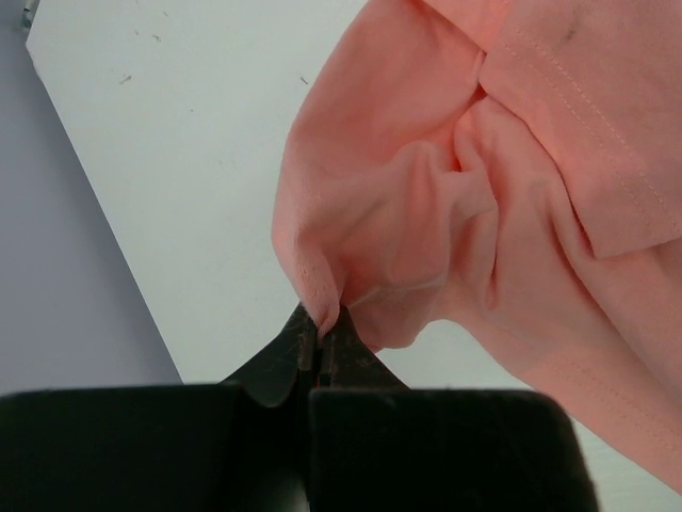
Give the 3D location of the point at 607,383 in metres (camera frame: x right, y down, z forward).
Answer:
(0.110, 0.051, 0.172)

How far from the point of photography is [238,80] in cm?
27.0

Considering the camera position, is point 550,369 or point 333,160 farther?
point 550,369

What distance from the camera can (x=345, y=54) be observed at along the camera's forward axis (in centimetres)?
16.1

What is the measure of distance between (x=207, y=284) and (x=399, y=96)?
9.31 inches

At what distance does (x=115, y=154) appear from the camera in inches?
14.81

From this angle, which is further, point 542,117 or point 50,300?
point 50,300

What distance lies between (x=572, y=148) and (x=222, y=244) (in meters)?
0.246

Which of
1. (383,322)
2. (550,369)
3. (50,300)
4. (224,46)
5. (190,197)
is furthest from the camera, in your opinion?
(50,300)

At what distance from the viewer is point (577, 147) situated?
15.4 centimetres

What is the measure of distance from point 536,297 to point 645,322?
3.8cm

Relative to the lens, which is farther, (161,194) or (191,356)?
(191,356)

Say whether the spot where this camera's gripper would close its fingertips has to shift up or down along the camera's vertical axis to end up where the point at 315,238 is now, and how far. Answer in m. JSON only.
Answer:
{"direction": "up", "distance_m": 0.024}

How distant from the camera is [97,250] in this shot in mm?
424

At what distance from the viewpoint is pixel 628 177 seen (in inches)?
5.81

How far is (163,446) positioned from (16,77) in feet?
1.812

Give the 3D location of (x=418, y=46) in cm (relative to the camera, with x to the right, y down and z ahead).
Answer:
(3.0, -8.8, 16.9)

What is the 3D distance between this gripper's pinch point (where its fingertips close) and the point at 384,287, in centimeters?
2.2

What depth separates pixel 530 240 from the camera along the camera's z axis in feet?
0.548

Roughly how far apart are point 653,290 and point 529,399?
0.517 feet

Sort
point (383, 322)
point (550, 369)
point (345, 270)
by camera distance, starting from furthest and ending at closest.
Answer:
point (550, 369) → point (383, 322) → point (345, 270)

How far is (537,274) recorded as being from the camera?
6.67 inches

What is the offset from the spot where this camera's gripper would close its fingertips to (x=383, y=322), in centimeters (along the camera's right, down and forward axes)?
(2.1, 0.7, 1.3)

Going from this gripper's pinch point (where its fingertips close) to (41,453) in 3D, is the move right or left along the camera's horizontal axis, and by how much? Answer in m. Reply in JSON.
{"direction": "left", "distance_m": 0.017}

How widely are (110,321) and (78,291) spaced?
0.134 feet

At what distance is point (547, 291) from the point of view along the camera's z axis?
170 mm

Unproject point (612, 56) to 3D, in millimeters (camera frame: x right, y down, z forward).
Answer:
(94, -73, 145)
